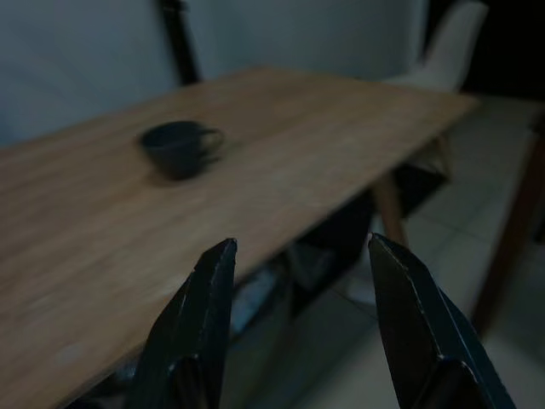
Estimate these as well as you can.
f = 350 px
(1) How far back from the lens is point column 385, row 174? (in cm) Round it. Write numbers in words.
Solution: forty-two centimetres
(2) What margin of depth does point column 333, row 196 have over point column 459, row 379? (in cm) Round it. Write numbers in words.
Solution: thirty-two centimetres
(3) is point column 39, row 255 nearer to camera compared to point column 380, row 255
Solution: nope
(4) From point column 333, row 196, how far is point column 385, row 174? (in cm) Round it. Write numbers in words.
Solution: eight centimetres
(5) Estimate depth: point column 152, row 185. (in cm) Round it. Write numbers in words.
Solution: forty-six centimetres
(6) What's the distance from my viewpoint to point column 323, row 179? (in cm) Round it. Write numbers in words.
Solution: forty-one centimetres
